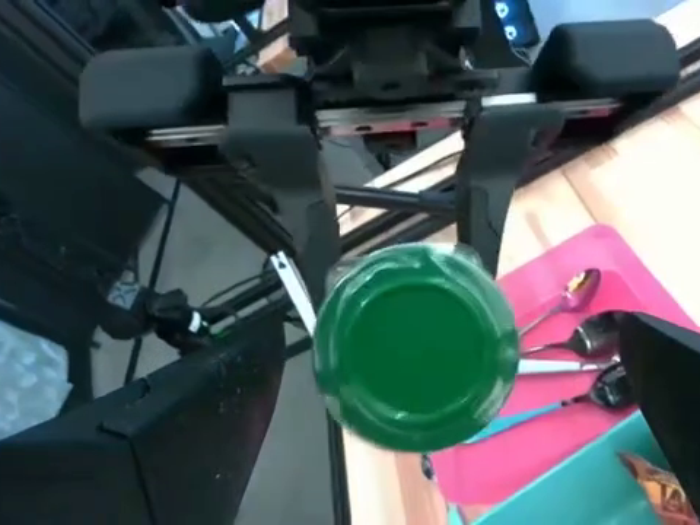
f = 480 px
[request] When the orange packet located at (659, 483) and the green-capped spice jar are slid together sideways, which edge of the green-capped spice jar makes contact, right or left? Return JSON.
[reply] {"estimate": "right"}
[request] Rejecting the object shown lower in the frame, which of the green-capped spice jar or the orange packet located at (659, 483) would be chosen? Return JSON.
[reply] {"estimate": "the green-capped spice jar"}
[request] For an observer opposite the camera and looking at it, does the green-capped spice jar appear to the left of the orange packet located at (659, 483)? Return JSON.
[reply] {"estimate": "no"}
